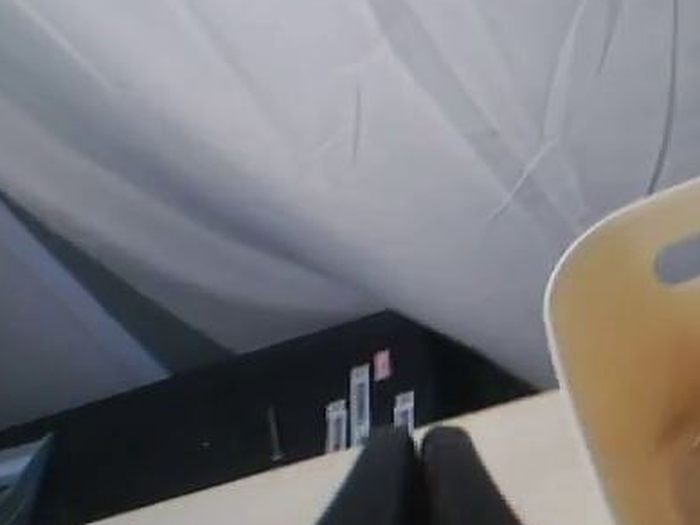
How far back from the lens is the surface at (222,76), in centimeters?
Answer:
Approx. 54.3 cm.
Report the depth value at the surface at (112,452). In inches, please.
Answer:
Approx. 38.4 in.
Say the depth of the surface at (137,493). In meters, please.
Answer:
Approx. 0.914 m.
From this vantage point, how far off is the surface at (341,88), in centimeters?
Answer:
Approx. 53.9 cm.
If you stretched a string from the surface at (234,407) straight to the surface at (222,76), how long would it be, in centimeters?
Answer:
Approx. 47.9 cm.
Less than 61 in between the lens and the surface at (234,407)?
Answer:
Yes.
